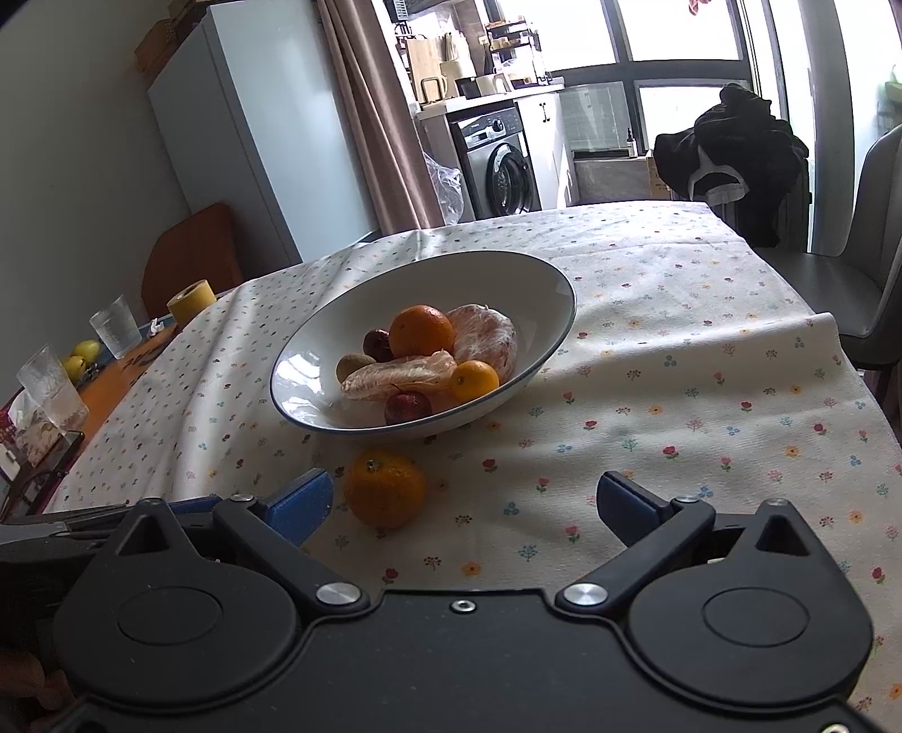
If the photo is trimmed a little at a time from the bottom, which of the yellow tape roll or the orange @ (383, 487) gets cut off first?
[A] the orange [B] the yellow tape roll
A
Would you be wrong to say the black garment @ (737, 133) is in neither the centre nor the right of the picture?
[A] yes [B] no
A
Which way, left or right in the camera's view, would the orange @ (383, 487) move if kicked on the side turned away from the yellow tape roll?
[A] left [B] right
A
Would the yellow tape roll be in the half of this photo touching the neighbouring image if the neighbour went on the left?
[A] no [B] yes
B
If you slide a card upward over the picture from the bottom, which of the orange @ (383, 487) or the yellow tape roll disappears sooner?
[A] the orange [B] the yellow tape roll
A
